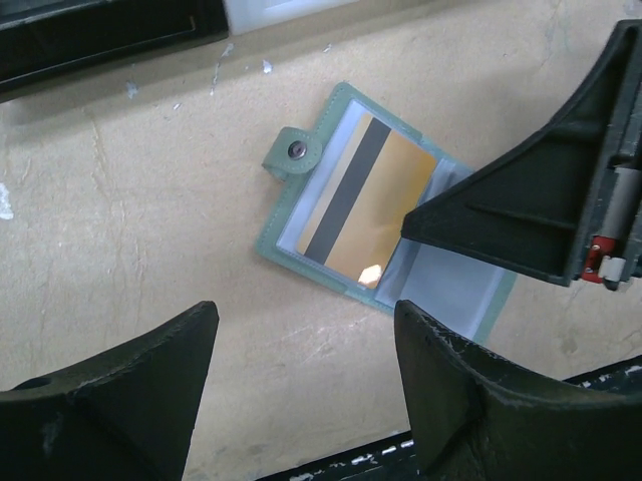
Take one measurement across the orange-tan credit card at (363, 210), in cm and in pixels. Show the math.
True span ≈ 9.0 cm
Edge pixels: (334, 269), (401, 135)
Span in pixels = sqrt((401 - 334)^2 + (269 - 135)^2) = 150 px
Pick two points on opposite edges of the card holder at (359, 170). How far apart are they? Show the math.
True span ≈ 10.6 cm
Edge pixels: (352, 296), (429, 140)
Span in pixels = sqrt((429 - 352)^2 + (296 - 140)^2) = 174 px
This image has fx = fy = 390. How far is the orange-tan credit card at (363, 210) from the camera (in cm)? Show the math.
Distance = focal length * true span / span in pixels = 390 * 9.0 / 150 = 23.4 cm
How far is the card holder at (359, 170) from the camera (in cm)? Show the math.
Distance = focal length * true span / span in pixels = 390 * 10.6 / 174 = 23.8 cm
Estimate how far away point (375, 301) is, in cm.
23.4
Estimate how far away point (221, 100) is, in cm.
20.9
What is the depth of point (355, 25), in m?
0.224
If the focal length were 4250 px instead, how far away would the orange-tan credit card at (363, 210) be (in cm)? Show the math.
Distance = focal length * true span / span in pixels = 4250 * 9.0 / 150 = 255.0 cm
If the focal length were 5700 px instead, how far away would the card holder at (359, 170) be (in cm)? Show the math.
Distance = focal length * true span / span in pixels = 5700 * 10.6 / 174 = 347.2 cm
